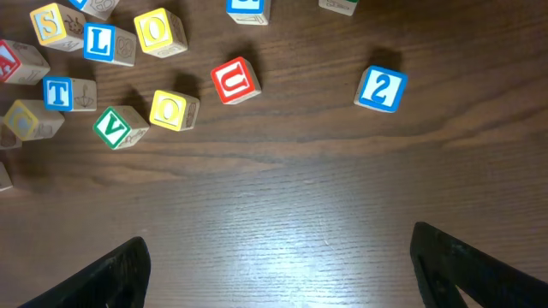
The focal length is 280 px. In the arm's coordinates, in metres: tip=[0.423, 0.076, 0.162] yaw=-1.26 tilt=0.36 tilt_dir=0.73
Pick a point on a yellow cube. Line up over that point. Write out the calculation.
Yellow cube: at (160, 31)
Going straight down, the gripper lands at: (299, 171)
Offset right in the image ≈ -0.114 m
Offset up in the image ≈ 0.122 m
Image right, in the arm's axes = (cos(yaw), sin(yaw)) = (cos(-1.26), sin(-1.26)) = (0.306, -0.952)
Image up, in the arm's axes = (-sin(yaw), cos(yaw)) = (0.952, 0.306)
Move = offset right * image right + offset up * image up = -0.114 * (0.306, -0.952) + 0.122 * (0.952, 0.306) = (0.081, 0.146) m
New position = tip + move = (0.423, 0.076) + (0.081, 0.146) = (0.504, 0.222) m
Length of the move = sqrt(0.081^2 + 0.146^2) = 0.167 m
Lined up already (within 0.02 m)? 0.167 >= 0.02, so no
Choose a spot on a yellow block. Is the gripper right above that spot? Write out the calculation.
Yellow block: at (46, 17)
Going straight down, the gripper lands at: (299, 171)
Offset right in the image ≈ -0.222 m
Offset up in the image ≈ 0.139 m
Image right, in the arm's axes = (cos(yaw), sin(yaw)) = (cos(-1.26), sin(-1.26)) = (0.306, -0.952)
Image up, in the arm's axes = (-sin(yaw), cos(yaw)) = (0.952, 0.306)
Move = offset right * image right + offset up * image up = -0.222 * (0.306, -0.952) + 0.139 * (0.952, 0.306) = (0.064, 0.254) m
New position = tip + move = (0.423, 0.076) + (0.064, 0.254) = (0.487, 0.330) m
Length of the move = sqrt(0.064^2 + 0.254^2) = 0.262 m
Lined up (within 0.02 m)? 0.262 >= 0.02, so no
